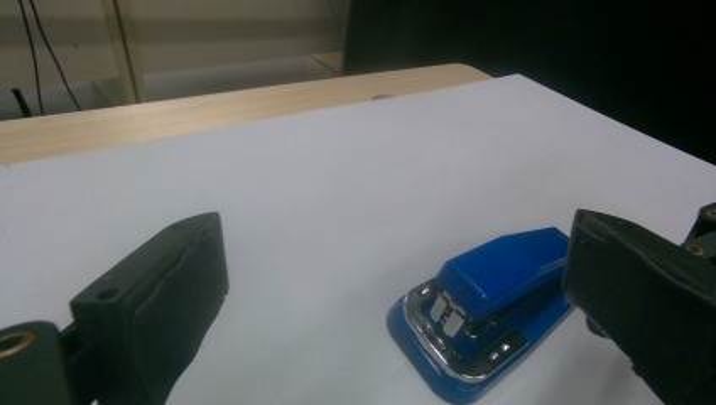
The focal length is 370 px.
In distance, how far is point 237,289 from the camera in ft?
0.633

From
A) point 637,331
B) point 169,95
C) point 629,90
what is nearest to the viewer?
point 637,331

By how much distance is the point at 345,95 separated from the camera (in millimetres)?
446

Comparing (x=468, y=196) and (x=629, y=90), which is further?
(x=629, y=90)

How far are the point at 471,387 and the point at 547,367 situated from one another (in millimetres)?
54

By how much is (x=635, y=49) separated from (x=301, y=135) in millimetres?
642

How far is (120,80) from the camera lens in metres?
1.202

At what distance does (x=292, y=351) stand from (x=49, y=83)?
127.9 cm

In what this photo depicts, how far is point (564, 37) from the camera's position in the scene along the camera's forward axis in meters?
0.714

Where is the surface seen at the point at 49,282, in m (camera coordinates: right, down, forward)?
(-0.151, 0.039, 0.178)

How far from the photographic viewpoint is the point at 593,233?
8.0 cm

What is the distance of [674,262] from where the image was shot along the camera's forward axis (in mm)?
66

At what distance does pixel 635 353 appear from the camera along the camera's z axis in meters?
0.070

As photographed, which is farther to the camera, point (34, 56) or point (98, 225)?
point (34, 56)

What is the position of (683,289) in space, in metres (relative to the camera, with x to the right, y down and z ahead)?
(0.055, 0.015, 0.061)

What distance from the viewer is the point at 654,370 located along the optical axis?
67mm

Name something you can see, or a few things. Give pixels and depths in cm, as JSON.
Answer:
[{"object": "blue stapler", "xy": [493, 296], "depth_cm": 14.6}]

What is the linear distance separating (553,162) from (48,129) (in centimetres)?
45.5
